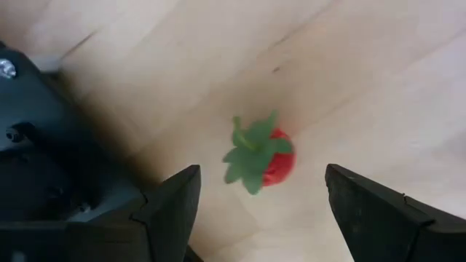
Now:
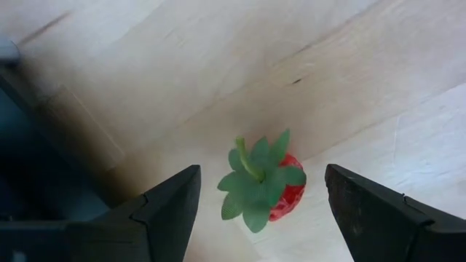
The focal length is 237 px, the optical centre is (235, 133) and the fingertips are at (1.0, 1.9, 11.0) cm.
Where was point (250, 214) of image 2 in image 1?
[247, 179]
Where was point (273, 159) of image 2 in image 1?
[266, 135]
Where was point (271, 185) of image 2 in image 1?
[264, 154]
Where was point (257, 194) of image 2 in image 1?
[253, 163]
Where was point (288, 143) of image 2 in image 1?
[277, 121]
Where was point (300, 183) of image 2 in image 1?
[288, 151]
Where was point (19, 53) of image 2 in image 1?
[60, 66]
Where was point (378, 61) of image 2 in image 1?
[343, 47]
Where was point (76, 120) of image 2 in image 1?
[103, 116]
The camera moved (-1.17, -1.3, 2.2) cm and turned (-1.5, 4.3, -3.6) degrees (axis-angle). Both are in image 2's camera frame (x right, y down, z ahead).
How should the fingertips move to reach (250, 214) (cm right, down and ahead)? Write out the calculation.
Same point in image 1: (247, 179)
Lens distortion: small
Corrected for the turn = (247, 179) rotated by (1.5, -4.3, 3.6) degrees = (226, 173)
Shift in y = 173 - 214 = -41 px
Pixels from centre = 173 - 133 = 40 px
Depth = (focal length · move down - pixels from centre · move ahead) / shift = (237 · (-1.3) - 40 · 2.2) / (-41) = (-308.1 - 88) / (-41) = -396.1 / (-41) = 9.7 cm
Right of the camera = (x - centre x) · depth / focal length = (250 - 235) · 9.7 / 237 = 0.6 cm
Down from the camera = (y - centre y) · depth / focal length = (214 - 133) · 9.7 / 237 = 3.3 cm
From the fingertips = (right, down, depth) - fingertips = (0.6, 3.3, 9.7) - (1.0, 1.9, 11.0) = (-0.4, 1.4, -1.3) cm
Is that point where the fingertips would close? yes
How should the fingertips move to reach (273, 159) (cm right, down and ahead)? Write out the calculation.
Same point in image 1: (266, 135)
Lens distortion: small
Corrected for the turn = (266, 135) rotated by (1.5, -4.3, 3.6) degrees = (248, 130)
Shift in y = 130 - 159 = -29 px
Pixels from centre = 130 - 133 = -3 px
Depth = (focal length · move down - pixels from centre · move ahead) / shift = (237 · (-1.3) - (-3) · 2.2) / (-29) = (-308.1 - (-6.6)) / (-29) = -301.5 / (-29) = 10.4 cm
Right of the camera = (x - centre x) · depth / focal length = (273 - 235) · 10.4 / 237 = 1.7 cm
Down from the camera = (y - centre y) · depth / focal length = (159 - 133) · 10.4 / 237 = 1.1 cm
From the fingertips = (right, down, depth) - fingertips = (1.7, 1.1, 10.4) - (1.0, 1.9, 11.0) = (0.7, -0.8, -0.6) cm
Is that point where the fingertips would close? yes
